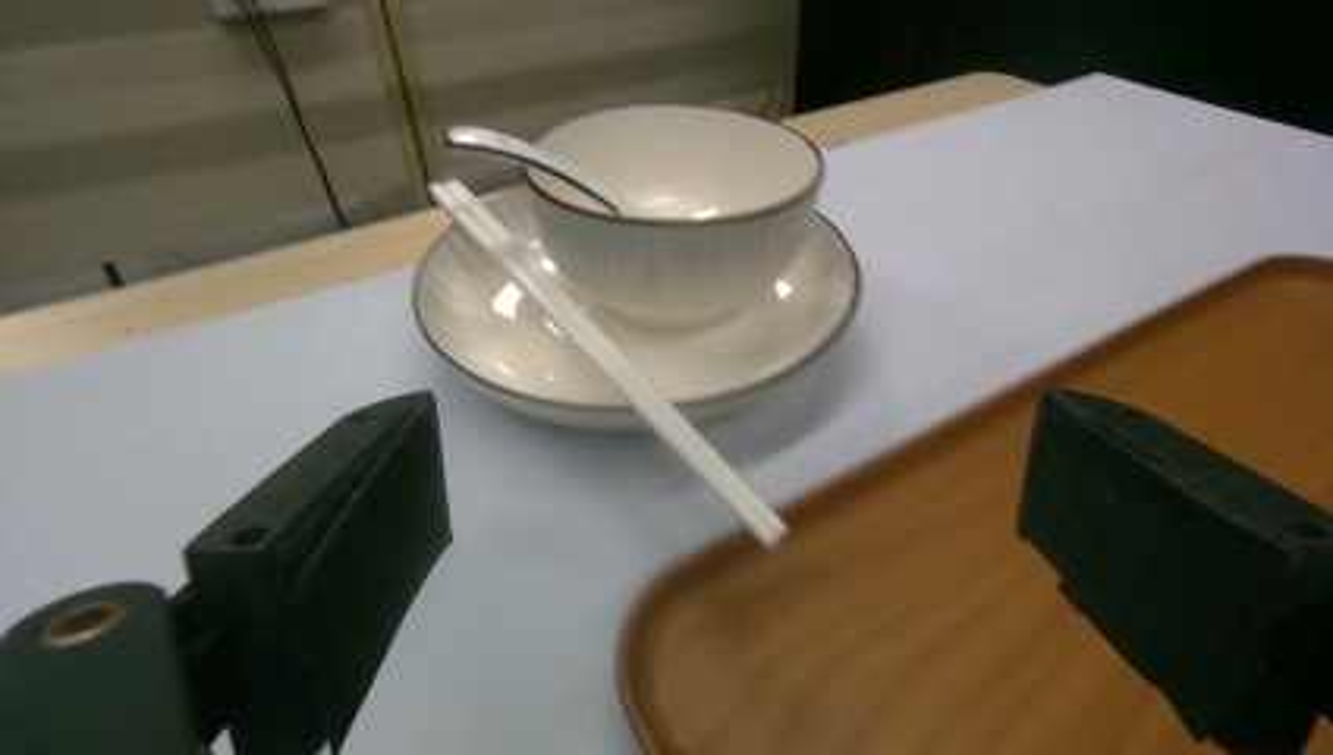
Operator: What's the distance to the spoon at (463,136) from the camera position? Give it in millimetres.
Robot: around 247 millimetres
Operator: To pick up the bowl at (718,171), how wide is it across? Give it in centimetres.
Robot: around 10.2 centimetres
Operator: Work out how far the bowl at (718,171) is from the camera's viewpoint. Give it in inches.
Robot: around 12.1 inches
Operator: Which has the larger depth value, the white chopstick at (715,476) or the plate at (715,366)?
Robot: the plate
